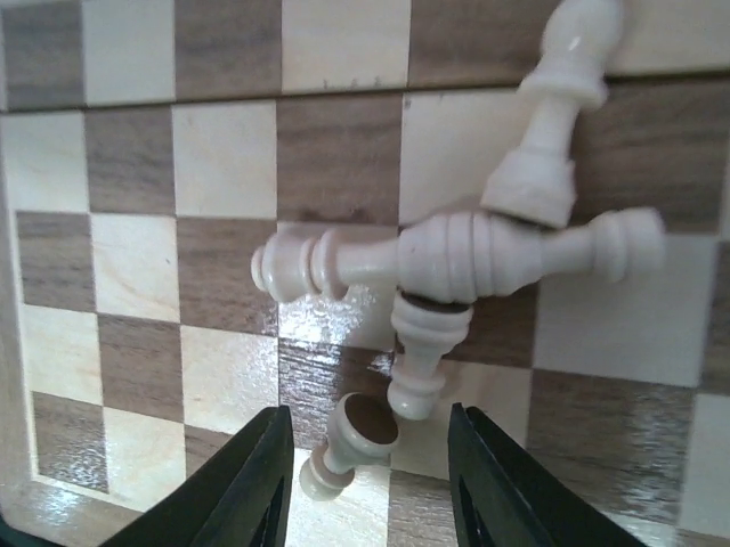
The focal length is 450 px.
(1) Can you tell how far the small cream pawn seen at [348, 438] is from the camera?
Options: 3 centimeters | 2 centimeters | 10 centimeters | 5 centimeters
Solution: 10 centimeters
